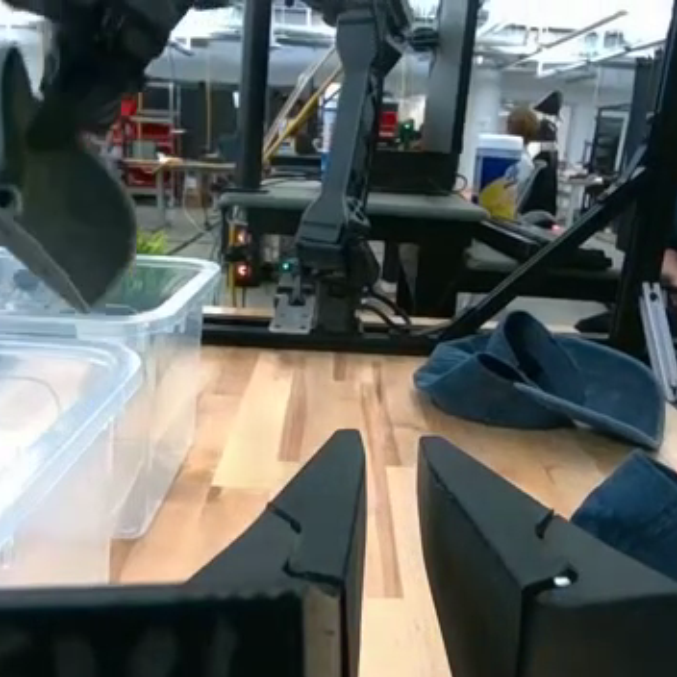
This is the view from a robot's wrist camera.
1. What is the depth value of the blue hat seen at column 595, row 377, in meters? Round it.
0.62 m
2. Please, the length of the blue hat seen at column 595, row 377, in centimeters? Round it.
22 cm
